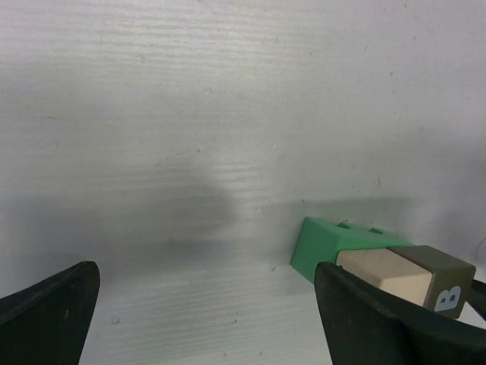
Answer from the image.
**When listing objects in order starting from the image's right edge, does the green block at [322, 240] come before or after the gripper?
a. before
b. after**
a.

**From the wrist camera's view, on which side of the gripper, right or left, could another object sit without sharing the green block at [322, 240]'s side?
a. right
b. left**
b.

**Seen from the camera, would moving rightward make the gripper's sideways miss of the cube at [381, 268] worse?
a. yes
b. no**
b.

